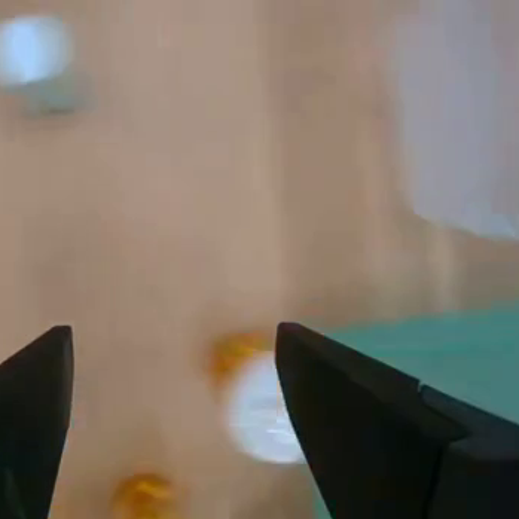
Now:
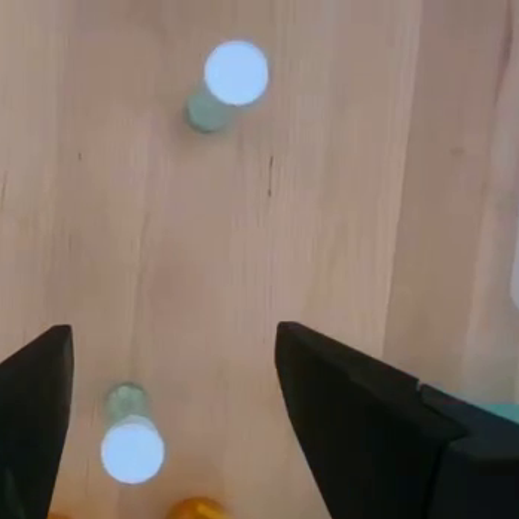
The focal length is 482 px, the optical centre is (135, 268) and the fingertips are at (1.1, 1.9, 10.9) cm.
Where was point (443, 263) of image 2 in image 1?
[333, 187]
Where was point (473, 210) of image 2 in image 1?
[354, 126]
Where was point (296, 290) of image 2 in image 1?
[188, 247]
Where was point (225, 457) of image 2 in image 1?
[164, 428]
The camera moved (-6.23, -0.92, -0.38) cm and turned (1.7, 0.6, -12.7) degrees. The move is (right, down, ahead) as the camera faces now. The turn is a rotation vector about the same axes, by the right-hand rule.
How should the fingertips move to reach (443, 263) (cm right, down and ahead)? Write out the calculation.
Same point in image 1: (333, 187)
Lens distortion: small
With the camera's turn undone = (333, 187) rotated by (-1.7, -0.6, 12.7) degrees = (338, 246)
Parallax in x = 338 - 443 = -105 px
Pixels from centre = 338 - 135 = 203 px
Depth = (focal length · move right - pixels from centre · move ahead) / parallax = (482 · (-6.23) - 203 · (-0.38)) / (-105) = (-3002.86 - (-77.14)) / (-105) = -2925.72 / (-105) = 27.9 cm
Right of the camera ≈ 18.1 cm
Down from the camera ≈ -0.3 cm
From the fingertips = (right, down, depth) - fingertips = (18.1, -0.3, 27.9) - (1.1, 1.9, 10.9) = (17.0, -2.2, 17.0) cm
Would the fingertips close on that exact spot? no
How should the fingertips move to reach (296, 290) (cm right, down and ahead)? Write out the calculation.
Same point in image 1: (188, 247)
Lens distortion: small
With the camera's turn undone = (188, 247) rotated by (-1.7, -0.6, 12.7) degrees = (185, 273)
Parallax in x = 185 - 296 = -111 px
Pixels from centre = 185 - 135 = 50 px
Depth = (focal length · move right - pixels from centre · move ahead) / parallax = (482 · (-6.23) - 50 · (-0.38)) / (-111) = (-3002.86 - (-19)) / (-111) = -2983.86 / (-111) = 26.9 cm
Right of the camera = (x - centre x) · depth / focal length = (296 - 135) · 26.9 / 482 = 9.0 cm
Down from the camera = (y - centre y) · depth / focal length = (290 - 268) · 26.9 / 482 = 1.2 cm
From the fingertips = (right, down, depth) - fingertips = (9.0, 1.2, 26.9) - (1.1, 1.9, 10.9) = (7.9, -0.7, 16.0) cm
Would the fingertips close on that exact spot? no
